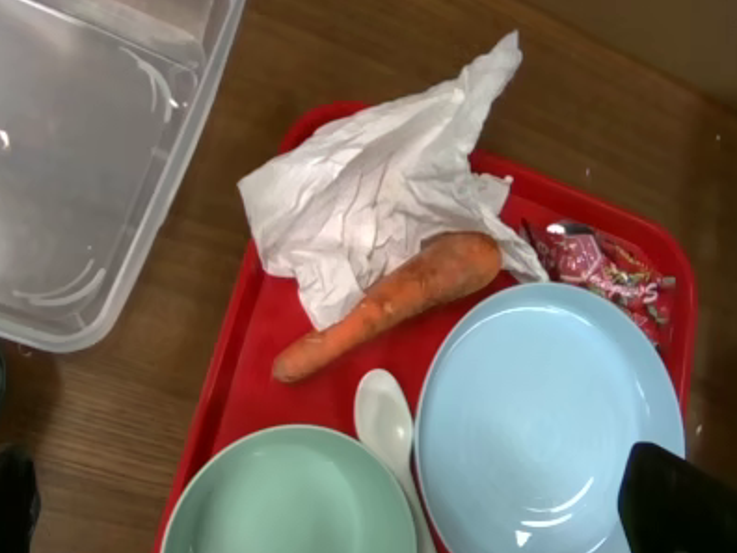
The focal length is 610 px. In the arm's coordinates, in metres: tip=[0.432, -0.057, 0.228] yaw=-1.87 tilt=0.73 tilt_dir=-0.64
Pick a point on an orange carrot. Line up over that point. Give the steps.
Orange carrot: at (451, 269)
Where the gripper would land: (205, 421)
Error right in the image: about 0.126 m
Error up in the image: about 0.082 m
Image right, in the arm's axes = (cos(yaw), sin(yaw)) = (cos(-1.87), sin(-1.87)) = (-0.295, -0.956)
Image up, in the arm's axes = (-sin(yaw), cos(yaw)) = (0.956, -0.295)
Move = error right * image right + error up * image up = 0.126 * (-0.295, -0.956) + 0.082 * (0.956, -0.295) = (0.041, -0.145) m
Goal = tip + move = (0.432, -0.057) + (0.041, -0.145) = (0.473, -0.202) m
Distance to move = sqrt(0.041^2 + (-0.145)^2) = 0.151 m
Lined up before moving (within 0.02 m)? 0.151 >= 0.02, so no
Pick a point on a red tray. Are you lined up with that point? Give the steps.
Red tray: at (248, 403)
Where the gripper would land: (205, 421)
Error right in the image: about 0.023 m
Error up in the image: about 0.009 m
Image right, in the arm's axes = (cos(yaw), sin(yaw)) = (cos(-1.87), sin(-1.87)) = (-0.295, -0.956)
Image up, in the arm's axes = (-sin(yaw), cos(yaw)) = (0.956, -0.295)
Move = error right * image right + error up * image up = 0.023 * (-0.295, -0.956) + 0.009 * (0.956, -0.295) = (0.002, -0.025) m
Goal = tip + move = (0.432, -0.057) + (0.002, -0.025) = (0.434, -0.082) m
Distance to move = sqrt(0.002^2 + (-0.025)^2) = 0.025 m
Lined up (within 0.02 m)? 0.025 >= 0.02, so no
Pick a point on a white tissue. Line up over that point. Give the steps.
White tissue: at (376, 187)
Where the gripper would land: (205, 421)
Error right in the image: about 0.086 m
Error up in the image: about 0.127 m
Image right, in the arm's axes = (cos(yaw), sin(yaw)) = (cos(-1.87), sin(-1.87)) = (-0.295, -0.956)
Image up, in the arm's axes = (-sin(yaw), cos(yaw)) = (0.956, -0.295)
Move = error right * image right + error up * image up = 0.086 * (-0.295, -0.956) + 0.127 * (0.956, -0.295) = (0.096, -0.120) m
Goal = tip + move = (0.432, -0.057) + (0.096, -0.120) = (0.528, -0.177) m
Distance to move = sqrt(0.096^2 + (-0.120)^2) = 0.154 m
Lined up before moving (within 0.02 m)? 0.154 >= 0.02, so no
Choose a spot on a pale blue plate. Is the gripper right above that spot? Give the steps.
Pale blue plate: at (549, 391)
Where the gripper would land: (205, 421)
Error right in the image: about 0.211 m
Error up in the image: about 0.016 m
Image right, in the arm's axes = (cos(yaw), sin(yaw)) = (cos(-1.87), sin(-1.87)) = (-0.295, -0.956)
Image up, in the arm's axes = (-sin(yaw), cos(yaw)) = (0.956, -0.295)
Move = error right * image right + error up * image up = 0.211 * (-0.295, -0.956) + 0.016 * (0.956, -0.295) = (-0.047, -0.206) m
Goal = tip + move = (0.432, -0.057) + (-0.047, -0.206) = (0.385, -0.263) m
Distance to move = sqrt((-0.047)^2 + (-0.206)^2) = 0.211 m
Lined up (within 0.02 m)? 0.211 >= 0.02, so no
